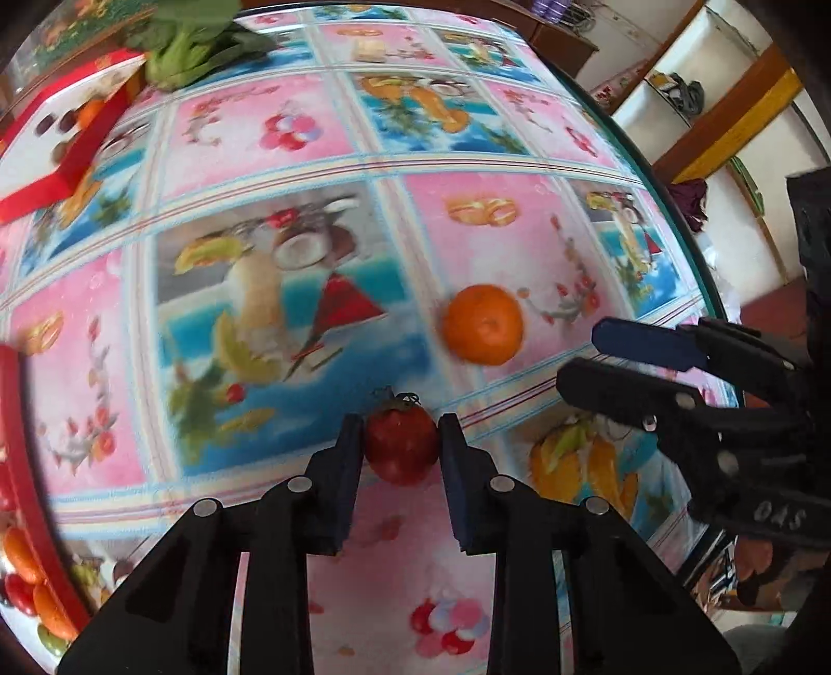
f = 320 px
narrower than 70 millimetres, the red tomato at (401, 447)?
Yep

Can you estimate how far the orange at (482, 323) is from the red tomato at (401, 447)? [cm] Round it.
About 6 centimetres, straight-line.

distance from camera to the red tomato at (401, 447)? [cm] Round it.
Close to 10 centimetres.

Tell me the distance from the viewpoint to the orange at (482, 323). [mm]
Estimated at 125 millimetres.

